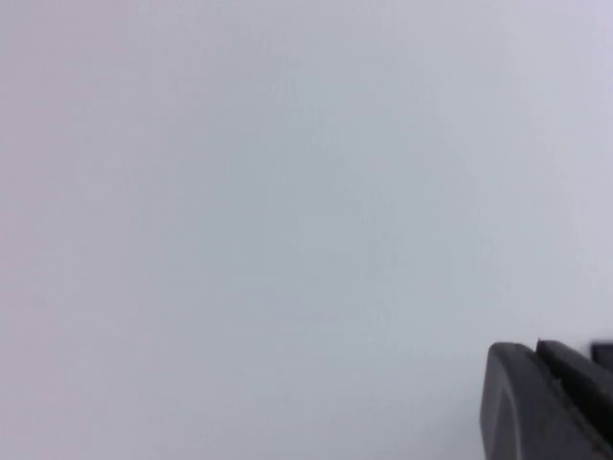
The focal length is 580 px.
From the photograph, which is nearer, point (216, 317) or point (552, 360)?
point (552, 360)

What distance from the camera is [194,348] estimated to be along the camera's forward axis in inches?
21.72

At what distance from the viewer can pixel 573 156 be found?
562mm

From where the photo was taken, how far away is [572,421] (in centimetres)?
8.4

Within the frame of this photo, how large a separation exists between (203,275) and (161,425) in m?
0.148

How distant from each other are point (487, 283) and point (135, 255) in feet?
1.099

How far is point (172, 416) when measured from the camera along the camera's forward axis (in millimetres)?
554

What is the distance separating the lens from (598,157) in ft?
1.848

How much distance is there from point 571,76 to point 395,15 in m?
0.176

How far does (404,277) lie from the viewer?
559mm

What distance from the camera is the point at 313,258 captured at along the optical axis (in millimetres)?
553

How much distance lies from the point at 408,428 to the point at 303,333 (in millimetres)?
139

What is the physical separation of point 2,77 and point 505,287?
50.5cm

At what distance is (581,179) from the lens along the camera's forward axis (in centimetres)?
56.4

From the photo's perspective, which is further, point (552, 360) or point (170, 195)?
point (170, 195)

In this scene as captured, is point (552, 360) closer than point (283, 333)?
Yes

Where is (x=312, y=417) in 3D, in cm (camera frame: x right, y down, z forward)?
(0.4, 17.5, 56.2)

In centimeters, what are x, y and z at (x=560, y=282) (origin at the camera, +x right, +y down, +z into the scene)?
(24.4, 4.5, 56.9)

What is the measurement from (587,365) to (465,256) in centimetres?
47.1

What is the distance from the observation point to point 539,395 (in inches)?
3.58

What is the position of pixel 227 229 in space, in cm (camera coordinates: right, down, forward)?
(-7.6, -0.5, 54.7)
